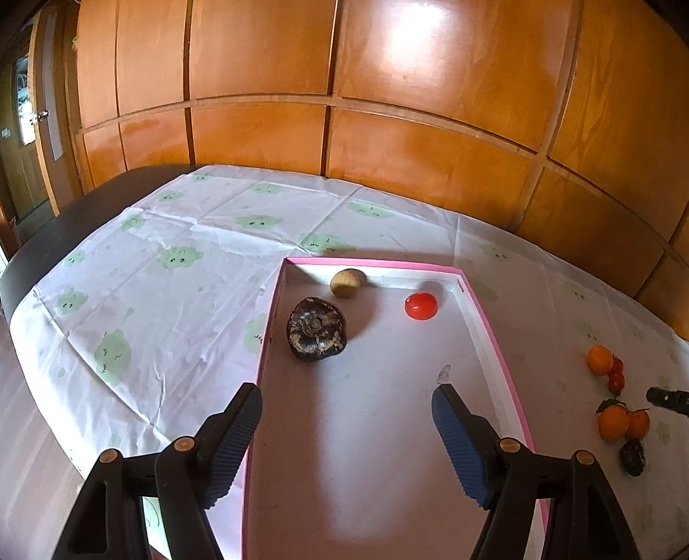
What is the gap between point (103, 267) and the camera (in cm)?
29.5

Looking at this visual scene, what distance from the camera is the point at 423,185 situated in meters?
0.498

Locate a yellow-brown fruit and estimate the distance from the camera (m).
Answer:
[347,282], 0.271 m

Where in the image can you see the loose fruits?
(614, 413)

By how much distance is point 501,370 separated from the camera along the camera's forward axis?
199 mm

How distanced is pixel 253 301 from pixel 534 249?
47.6 cm

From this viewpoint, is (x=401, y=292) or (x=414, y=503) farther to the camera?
(x=401, y=292)

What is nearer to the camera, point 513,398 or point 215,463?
point 215,463

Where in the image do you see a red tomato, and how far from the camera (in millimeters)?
(421, 305), 256 millimeters

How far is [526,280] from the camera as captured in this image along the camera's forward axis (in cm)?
35.7

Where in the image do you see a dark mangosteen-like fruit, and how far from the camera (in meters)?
(317,329), 0.214 meters

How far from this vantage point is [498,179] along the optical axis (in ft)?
1.428

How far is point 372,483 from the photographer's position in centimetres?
15.1

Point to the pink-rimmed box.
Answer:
(492,329)

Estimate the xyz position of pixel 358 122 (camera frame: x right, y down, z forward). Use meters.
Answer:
(0.025, -0.292, 0.468)

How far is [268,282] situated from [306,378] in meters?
0.124

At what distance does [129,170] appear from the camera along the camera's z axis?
0.611 meters

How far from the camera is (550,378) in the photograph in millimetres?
230

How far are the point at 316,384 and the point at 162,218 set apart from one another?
0.383 m

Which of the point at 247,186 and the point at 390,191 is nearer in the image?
the point at 247,186

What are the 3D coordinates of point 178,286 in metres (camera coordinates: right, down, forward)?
(-0.185, 0.003, 0.279)

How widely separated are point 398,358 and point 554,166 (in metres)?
0.450
